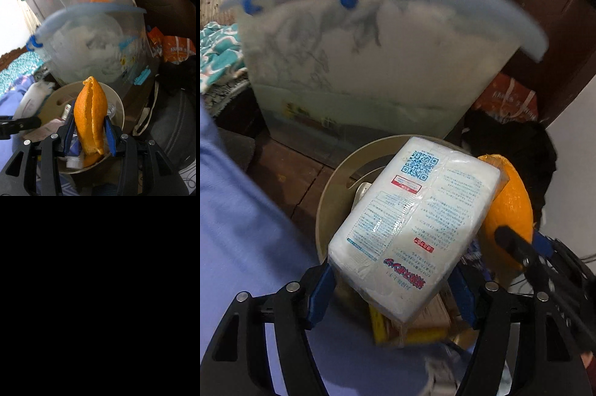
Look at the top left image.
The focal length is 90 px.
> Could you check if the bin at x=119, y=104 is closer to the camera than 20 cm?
Yes
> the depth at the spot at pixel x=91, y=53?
19.2 cm
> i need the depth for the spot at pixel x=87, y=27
14.8 cm
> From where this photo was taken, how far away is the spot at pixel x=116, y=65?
26.5 cm
